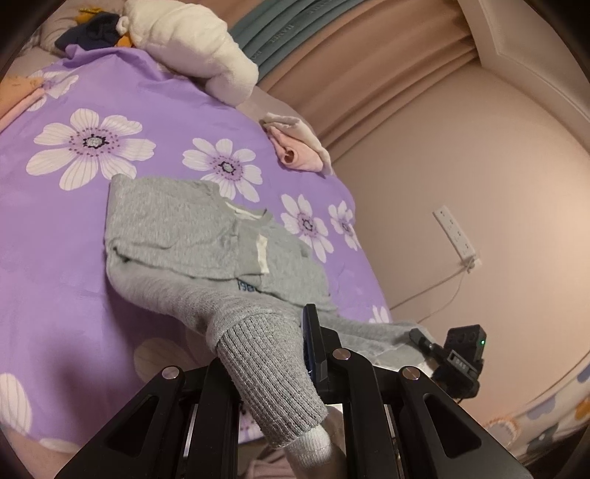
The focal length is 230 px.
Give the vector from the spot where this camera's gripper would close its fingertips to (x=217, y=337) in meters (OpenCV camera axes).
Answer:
(-0.027, -0.005, -0.057)

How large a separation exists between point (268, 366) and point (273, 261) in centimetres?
36.1

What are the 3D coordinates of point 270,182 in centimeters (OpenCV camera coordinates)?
(-6.9, -20.7, 65.2)

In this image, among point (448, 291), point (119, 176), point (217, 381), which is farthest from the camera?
point (448, 291)

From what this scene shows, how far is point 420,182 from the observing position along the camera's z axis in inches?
48.68

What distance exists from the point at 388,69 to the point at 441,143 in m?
0.67

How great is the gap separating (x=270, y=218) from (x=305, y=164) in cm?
33.5

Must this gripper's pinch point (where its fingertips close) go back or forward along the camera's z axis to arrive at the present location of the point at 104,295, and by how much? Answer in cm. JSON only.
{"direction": "forward", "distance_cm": 5.0}

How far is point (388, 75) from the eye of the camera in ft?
3.87

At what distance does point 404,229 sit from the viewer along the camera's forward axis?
124.5 cm

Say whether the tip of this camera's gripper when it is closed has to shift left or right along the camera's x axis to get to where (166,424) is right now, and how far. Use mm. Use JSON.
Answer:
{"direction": "left", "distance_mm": 36}

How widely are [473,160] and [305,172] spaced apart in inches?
44.50

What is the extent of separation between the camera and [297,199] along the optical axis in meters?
0.72

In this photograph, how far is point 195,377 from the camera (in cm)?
6.9

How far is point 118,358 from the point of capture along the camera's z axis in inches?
6.24

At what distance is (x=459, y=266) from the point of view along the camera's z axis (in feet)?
3.17

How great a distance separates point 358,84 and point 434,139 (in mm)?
649

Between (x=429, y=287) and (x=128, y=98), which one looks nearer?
(x=128, y=98)

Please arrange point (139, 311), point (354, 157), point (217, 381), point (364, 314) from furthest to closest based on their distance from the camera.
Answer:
point (354, 157) > point (364, 314) > point (139, 311) > point (217, 381)

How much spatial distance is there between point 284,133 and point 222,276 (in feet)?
1.99

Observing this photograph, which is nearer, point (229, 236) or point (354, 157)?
point (229, 236)

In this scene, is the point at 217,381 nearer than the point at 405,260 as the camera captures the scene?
Yes

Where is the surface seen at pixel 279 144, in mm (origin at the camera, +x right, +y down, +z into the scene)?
(-48, -369, 711)

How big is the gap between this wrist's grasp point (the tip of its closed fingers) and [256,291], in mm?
240

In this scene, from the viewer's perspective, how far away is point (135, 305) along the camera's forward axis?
0.20 metres

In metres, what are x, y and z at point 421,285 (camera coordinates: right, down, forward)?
(0.690, 0.177, 1.087)

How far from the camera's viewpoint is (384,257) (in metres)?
1.29
